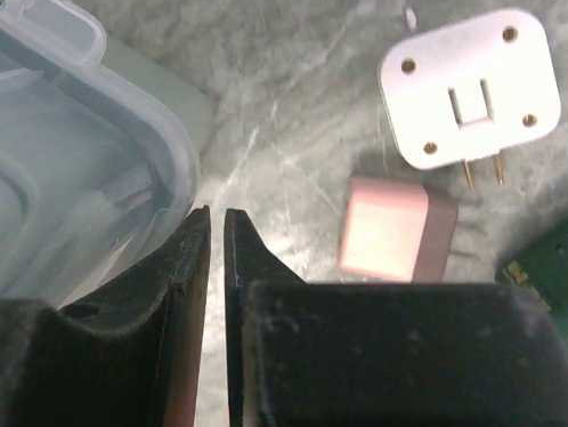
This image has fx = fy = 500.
The estimated width of the plug seen at (468, 83) is 6.5 cm.
